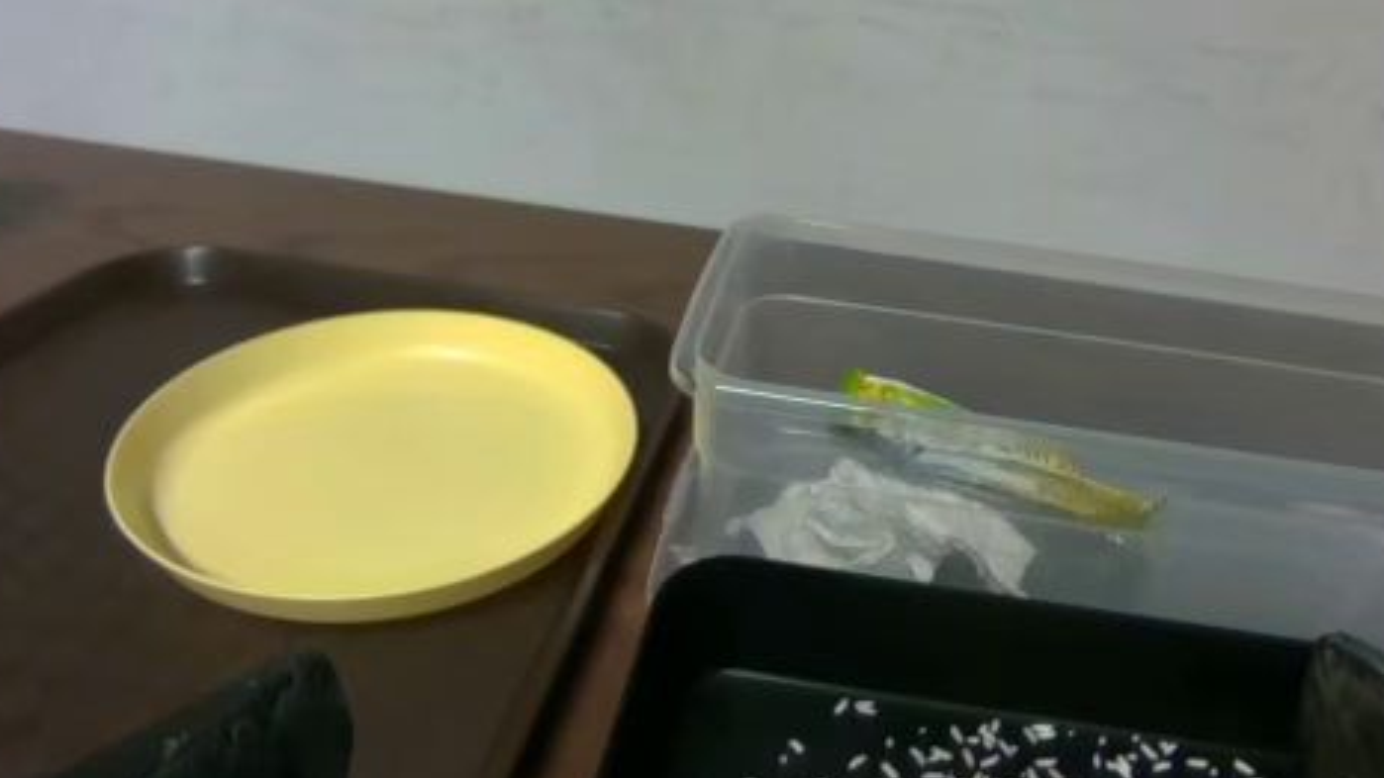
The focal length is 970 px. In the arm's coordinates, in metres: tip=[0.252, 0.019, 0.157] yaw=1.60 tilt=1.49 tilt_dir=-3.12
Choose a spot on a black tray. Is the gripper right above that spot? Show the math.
Black tray: pixel (43, 645)
Going straight down, the gripper lands: below the picture
Error right in the picture ≈ -0.220 m
Error up in the picture ≈ 0.146 m
Picture right, in the arm's axes = (cos(yaw), sin(yaw)) = (cos(1.60), sin(1.60)) = (-0.029, 1.000)
Picture up, in the arm's axes = (-sin(yaw), cos(yaw)) = (-1.000, -0.029)
Move = error right · picture right + error up · picture up = -0.220 · (-0.029, 1.000) + 0.146 · (-1.000, -0.029) = (-0.140, -0.224) m
New position = tip + move = (0.252, 0.019) + (-0.140, -0.224) = (0.112, -0.205) m
Distance to move = √((-0.140)² + (-0.224)²) = 0.264 m
Lined up (within 0.02 m)? 0.264 ≥ 0.02, so no
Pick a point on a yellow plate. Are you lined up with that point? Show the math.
Yellow plate: pixel (372, 464)
Going straight down, the gripper lands: below the picture
Error right in the picture ≈ -0.158 m
Error up in the picture ≈ 0.245 m
Picture right, in the arm's axes = (cos(yaw), sin(yaw)) = (cos(1.60), sin(1.60)) = (-0.029, 1.000)
Picture up, in the arm's axes = (-sin(yaw), cos(yaw)) = (-1.000, -0.029)
Move = error right · picture right + error up · picture up = -0.158 · (-0.029, 1.000) + 0.245 · (-1.000, -0.029) = (-0.240, -0.165) m
New position = tip + move = (0.252, 0.019) + (-0.240, -0.165) = (0.012, -0.146) m
Distance to move = √((-0.240)² + (-0.165)²) = 0.291 m
Lined up (within 0.02 m)? 0.291 ≥ 0.02, so no
